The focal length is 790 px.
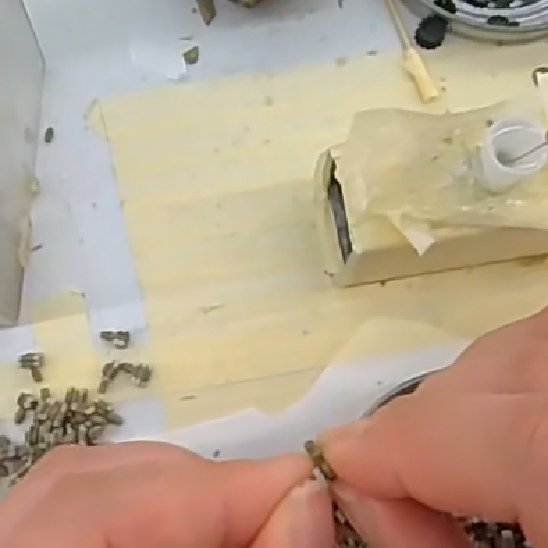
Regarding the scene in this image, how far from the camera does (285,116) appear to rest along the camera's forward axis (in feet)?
0.776

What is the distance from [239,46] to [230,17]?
0.036 ft

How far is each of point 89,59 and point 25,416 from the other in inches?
4.28

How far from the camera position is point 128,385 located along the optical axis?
0.703 ft

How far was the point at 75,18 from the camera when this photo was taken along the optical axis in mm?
244

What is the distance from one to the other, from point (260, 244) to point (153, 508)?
11.1 centimetres

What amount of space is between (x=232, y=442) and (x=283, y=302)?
40 mm

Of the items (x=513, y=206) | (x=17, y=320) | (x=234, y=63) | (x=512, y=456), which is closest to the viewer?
(x=512, y=456)

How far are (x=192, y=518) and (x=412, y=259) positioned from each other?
11.7cm

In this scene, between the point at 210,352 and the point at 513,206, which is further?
the point at 210,352

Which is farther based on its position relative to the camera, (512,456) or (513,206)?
(513,206)

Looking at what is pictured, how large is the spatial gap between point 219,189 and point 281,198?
0.060 feet

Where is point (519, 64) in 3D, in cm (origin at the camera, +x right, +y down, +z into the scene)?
(7.6, -6.5, 24.5)

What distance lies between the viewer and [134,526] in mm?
124

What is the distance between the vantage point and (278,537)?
0.134m

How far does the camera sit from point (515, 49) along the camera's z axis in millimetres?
246

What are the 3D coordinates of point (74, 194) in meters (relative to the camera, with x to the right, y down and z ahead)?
(-0.058, -0.023, 0.228)

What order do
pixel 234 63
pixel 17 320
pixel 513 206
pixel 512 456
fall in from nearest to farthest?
1. pixel 512 456
2. pixel 513 206
3. pixel 17 320
4. pixel 234 63

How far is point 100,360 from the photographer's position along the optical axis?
0.214 meters

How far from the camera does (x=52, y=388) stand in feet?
0.694

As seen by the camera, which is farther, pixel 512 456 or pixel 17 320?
pixel 17 320

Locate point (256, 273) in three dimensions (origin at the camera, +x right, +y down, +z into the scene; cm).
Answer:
(-0.5, 0.0, 22.3)

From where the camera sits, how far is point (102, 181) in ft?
0.754
